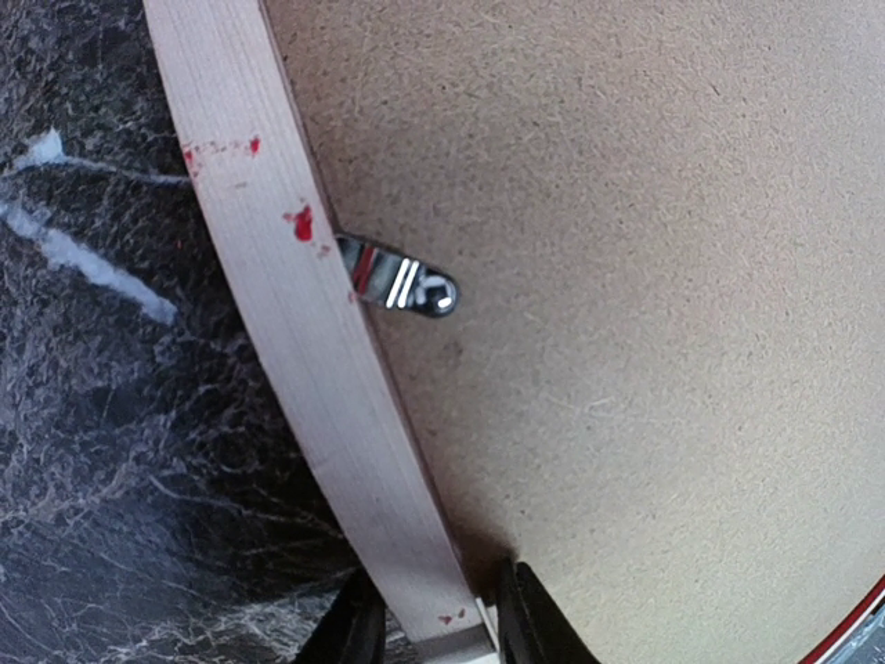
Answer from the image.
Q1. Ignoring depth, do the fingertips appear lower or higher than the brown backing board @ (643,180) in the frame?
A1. lower

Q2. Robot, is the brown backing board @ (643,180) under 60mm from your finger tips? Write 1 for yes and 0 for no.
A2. 0

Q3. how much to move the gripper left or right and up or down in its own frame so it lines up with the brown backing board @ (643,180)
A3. right by 39mm, up by 80mm

